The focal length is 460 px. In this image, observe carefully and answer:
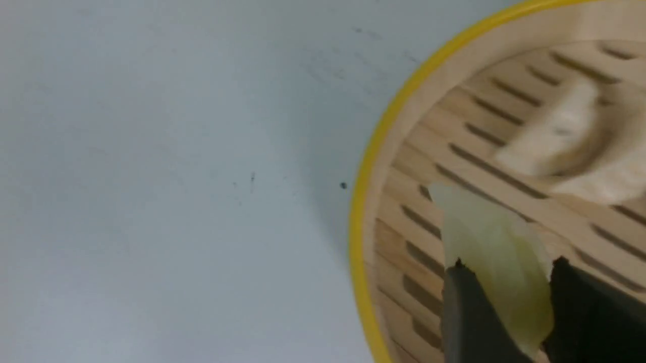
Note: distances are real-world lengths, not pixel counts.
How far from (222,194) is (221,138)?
0.137 feet

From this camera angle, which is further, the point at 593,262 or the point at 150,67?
the point at 150,67

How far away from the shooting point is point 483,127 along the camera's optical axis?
0.23 meters

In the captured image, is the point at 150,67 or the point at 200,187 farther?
the point at 150,67

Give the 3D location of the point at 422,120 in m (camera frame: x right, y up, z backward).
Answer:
(0.047, 0.037, -0.238)

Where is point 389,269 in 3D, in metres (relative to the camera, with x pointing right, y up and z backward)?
(0.028, -0.039, -0.223)

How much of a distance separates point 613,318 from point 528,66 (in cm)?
17.1

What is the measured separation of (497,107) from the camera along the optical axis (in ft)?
0.75

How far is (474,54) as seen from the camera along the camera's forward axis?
21.7 centimetres

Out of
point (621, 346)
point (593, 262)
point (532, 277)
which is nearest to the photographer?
point (621, 346)

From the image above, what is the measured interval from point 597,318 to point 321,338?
0.604ft

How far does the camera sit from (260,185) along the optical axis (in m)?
0.30

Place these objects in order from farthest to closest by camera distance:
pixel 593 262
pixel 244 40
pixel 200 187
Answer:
1. pixel 244 40
2. pixel 200 187
3. pixel 593 262

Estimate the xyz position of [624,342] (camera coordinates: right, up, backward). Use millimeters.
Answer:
(52, -27, -82)

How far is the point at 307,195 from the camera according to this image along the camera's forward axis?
0.929 feet

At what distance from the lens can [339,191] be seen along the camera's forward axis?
278mm

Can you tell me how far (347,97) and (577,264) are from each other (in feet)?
0.54

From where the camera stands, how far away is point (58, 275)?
1.054ft

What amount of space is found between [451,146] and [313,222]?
95 millimetres

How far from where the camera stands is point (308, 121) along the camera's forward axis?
0.984 feet

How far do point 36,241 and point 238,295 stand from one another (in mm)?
174

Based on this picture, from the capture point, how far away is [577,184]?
0.20 m

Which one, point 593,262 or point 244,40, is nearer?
point 593,262
